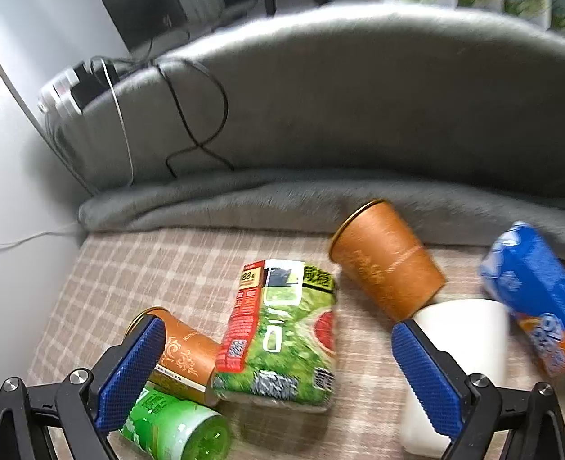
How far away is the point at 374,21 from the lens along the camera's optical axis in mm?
152

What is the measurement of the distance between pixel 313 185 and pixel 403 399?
0.204 meters

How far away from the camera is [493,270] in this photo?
16.4cm

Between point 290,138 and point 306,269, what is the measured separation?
0.444ft

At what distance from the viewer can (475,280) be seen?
20.4 cm

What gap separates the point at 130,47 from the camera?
53.9 centimetres

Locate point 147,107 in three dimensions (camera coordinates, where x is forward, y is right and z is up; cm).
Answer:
(26.1, -14.9, 13.9)

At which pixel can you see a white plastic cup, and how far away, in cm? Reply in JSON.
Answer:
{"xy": [463, 352], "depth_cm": 12.0}

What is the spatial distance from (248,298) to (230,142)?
0.565ft

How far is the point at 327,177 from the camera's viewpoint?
26.3 cm

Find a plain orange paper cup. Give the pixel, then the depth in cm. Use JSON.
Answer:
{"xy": [386, 262], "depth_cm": 18.4}

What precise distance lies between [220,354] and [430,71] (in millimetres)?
248

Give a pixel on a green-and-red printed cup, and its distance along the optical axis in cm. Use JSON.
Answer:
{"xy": [278, 339], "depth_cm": 15.0}

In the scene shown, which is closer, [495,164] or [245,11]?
[495,164]

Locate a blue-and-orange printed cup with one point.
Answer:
[539, 294]

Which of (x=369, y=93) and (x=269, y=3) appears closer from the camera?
(x=369, y=93)

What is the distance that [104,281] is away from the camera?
33.6cm

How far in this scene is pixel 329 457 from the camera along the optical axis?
0.501ft

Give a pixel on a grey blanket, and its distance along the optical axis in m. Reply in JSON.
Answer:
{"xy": [364, 114], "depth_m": 0.213}

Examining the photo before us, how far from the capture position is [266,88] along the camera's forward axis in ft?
0.715

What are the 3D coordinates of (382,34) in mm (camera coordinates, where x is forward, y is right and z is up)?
(154, 73, 142)
